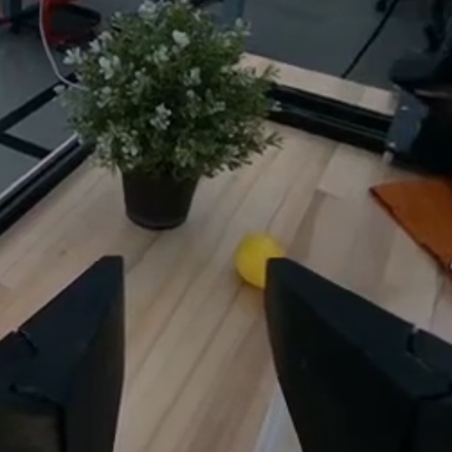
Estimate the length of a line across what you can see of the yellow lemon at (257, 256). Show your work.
Actual span ≈ 4.5 cm
Edge pixels: (243, 278), (270, 237)
Span in the image = √((270 − 243)² + (278 − 237)²) = 49 px
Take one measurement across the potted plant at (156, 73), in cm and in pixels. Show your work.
Actual span ≈ 15.9 cm
Edge pixels: (118, 14), (219, 172)
Span in the image = √((219 − 118)² + (172 − 14)²) = 188 px
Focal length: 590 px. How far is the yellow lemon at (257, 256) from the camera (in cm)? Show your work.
Distance from the camera = focal length × actual span ÷ span in the image = 590 × 4.5 ÷ 49 = 54.2 cm
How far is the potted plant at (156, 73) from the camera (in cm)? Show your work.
Distance from the camera = focal length × actual span ÷ span in the image = 590 × 15.9 ÷ 188 = 49.9 cm
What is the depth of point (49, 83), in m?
2.702
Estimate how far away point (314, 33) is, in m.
3.465
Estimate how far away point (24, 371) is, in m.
0.064
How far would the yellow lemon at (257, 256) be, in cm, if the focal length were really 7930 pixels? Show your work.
Distance from the camera = focal length × actual span ÷ span in the image = 7930 × 4.5 ÷ 49 = 728.3 cm
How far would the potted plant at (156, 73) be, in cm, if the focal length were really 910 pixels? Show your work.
Distance from the camera = focal length × actual span ÷ span in the image = 910 × 15.9 ÷ 188 = 77.0 cm
